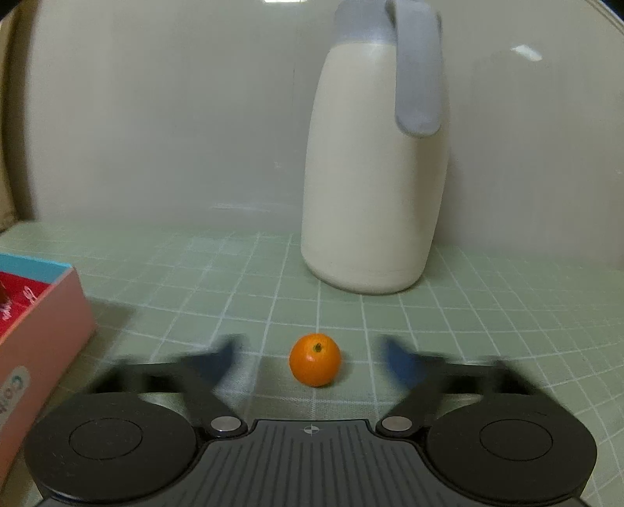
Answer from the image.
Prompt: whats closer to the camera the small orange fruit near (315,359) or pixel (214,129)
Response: The small orange fruit near (315,359)

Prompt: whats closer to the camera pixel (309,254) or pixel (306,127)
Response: Pixel (309,254)

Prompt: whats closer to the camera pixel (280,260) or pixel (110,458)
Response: Pixel (110,458)

